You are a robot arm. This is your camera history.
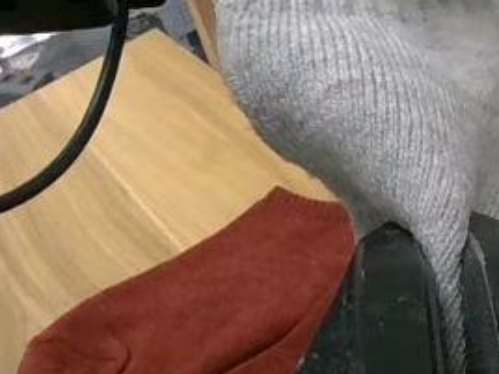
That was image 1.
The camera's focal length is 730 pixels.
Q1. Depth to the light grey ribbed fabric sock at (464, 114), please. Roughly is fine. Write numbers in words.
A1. ten centimetres

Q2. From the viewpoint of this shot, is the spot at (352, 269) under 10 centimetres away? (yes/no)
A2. yes

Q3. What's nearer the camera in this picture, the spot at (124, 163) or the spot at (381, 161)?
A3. the spot at (381, 161)

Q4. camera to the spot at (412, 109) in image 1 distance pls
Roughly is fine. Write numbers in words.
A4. ten centimetres

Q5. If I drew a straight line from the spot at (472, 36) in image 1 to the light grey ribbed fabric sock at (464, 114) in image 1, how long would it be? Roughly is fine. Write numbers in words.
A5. two centimetres

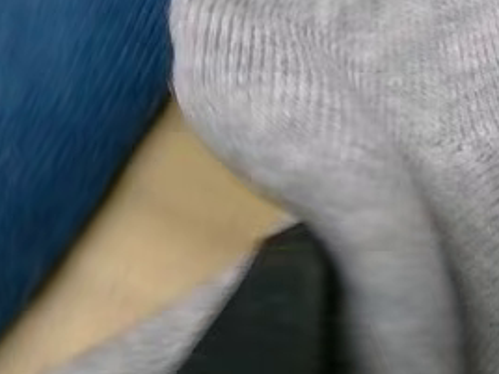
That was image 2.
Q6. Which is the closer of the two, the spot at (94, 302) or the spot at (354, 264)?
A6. the spot at (354, 264)

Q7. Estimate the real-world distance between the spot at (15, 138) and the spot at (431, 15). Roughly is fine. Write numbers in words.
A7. six centimetres

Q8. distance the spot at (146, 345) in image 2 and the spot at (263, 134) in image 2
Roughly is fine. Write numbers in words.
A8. three centimetres

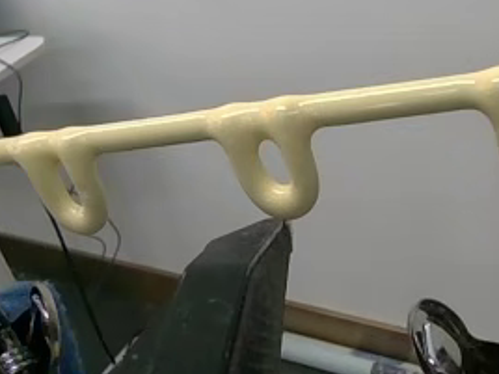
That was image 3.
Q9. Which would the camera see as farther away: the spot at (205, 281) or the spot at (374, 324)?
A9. the spot at (374, 324)

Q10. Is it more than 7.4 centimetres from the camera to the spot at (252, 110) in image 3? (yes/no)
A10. yes

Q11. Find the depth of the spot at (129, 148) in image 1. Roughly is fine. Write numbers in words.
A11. forty-eight centimetres

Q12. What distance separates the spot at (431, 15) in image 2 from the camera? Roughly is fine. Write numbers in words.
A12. eleven centimetres

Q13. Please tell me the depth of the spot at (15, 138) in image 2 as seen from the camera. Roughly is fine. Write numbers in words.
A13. eleven centimetres

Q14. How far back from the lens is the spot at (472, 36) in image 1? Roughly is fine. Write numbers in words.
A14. twelve centimetres

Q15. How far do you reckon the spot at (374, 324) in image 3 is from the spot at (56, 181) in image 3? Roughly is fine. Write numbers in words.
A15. one hundred five centimetres

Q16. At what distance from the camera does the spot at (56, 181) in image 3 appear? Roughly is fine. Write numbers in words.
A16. thirteen centimetres

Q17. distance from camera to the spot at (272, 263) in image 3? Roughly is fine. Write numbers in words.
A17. nine centimetres

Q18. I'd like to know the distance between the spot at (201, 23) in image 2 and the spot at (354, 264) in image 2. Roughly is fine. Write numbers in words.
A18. four centimetres

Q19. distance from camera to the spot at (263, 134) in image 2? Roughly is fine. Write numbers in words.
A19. nine centimetres

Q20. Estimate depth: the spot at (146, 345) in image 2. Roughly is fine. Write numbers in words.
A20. nine centimetres

